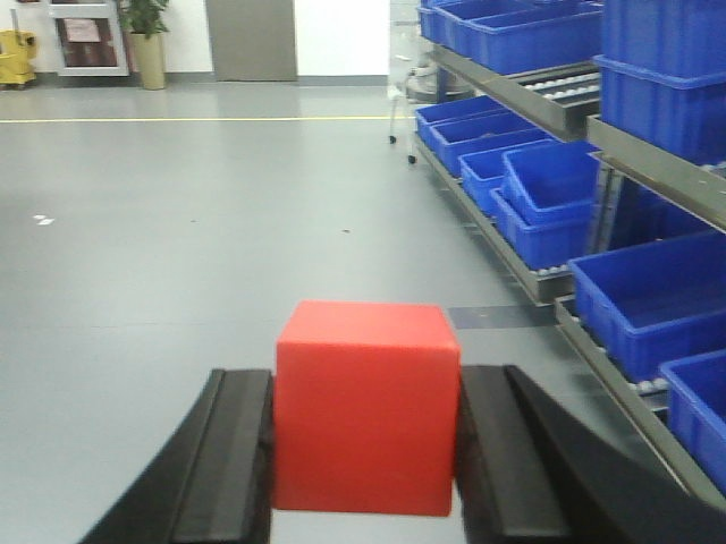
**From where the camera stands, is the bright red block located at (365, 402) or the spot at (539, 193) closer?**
The bright red block located at (365, 402)

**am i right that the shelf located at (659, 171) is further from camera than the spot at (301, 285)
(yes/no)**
No

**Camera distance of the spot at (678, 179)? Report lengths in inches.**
43.9 in

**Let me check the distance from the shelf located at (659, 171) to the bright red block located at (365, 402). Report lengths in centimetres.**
124.6 cm

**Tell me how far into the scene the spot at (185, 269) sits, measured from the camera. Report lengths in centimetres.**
221.9 cm

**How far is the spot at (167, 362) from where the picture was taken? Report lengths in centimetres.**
169.3 cm

